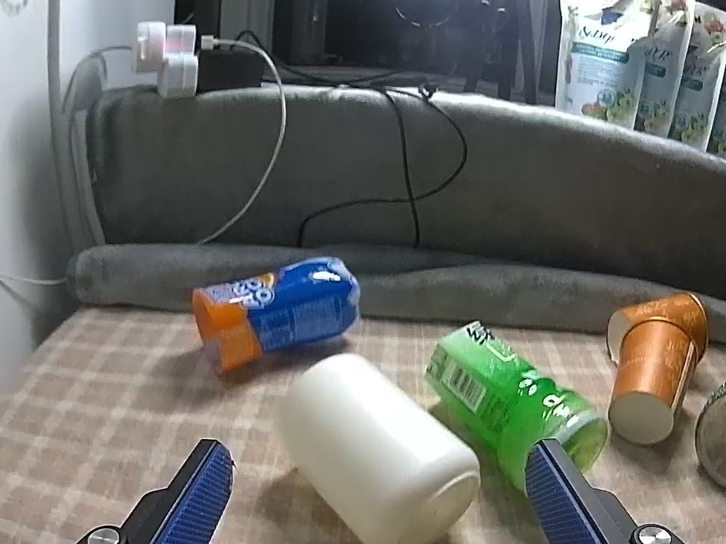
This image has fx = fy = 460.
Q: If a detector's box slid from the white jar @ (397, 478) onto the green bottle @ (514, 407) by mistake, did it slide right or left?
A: right
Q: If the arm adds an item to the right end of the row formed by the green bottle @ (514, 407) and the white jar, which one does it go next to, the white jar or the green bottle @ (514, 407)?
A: the green bottle
